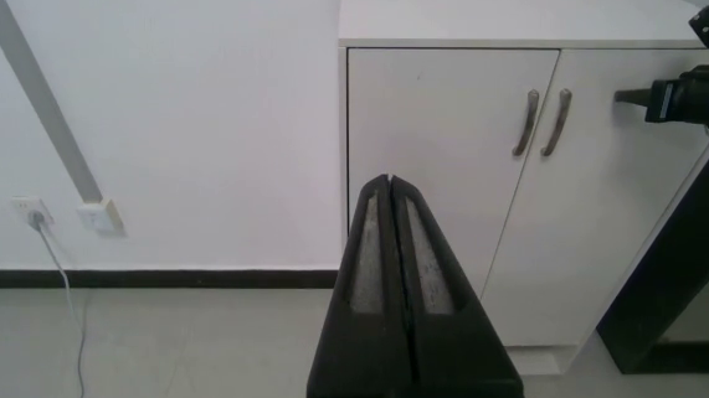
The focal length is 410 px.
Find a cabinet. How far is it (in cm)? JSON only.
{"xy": [443, 140], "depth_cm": 48.9}
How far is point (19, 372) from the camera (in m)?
0.892
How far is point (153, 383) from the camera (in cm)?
87.2
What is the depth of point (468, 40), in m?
0.414
